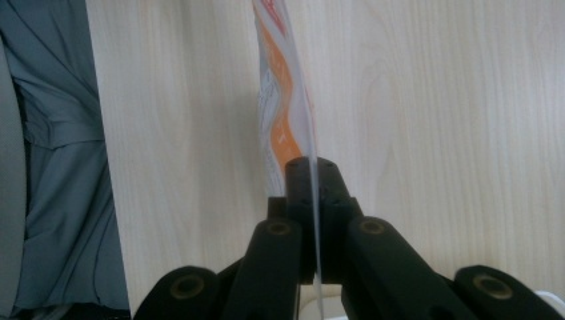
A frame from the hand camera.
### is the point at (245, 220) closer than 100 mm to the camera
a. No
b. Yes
a.

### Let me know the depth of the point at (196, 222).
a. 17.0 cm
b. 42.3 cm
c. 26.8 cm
c.

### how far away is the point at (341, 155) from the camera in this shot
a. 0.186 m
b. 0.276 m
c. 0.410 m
b.

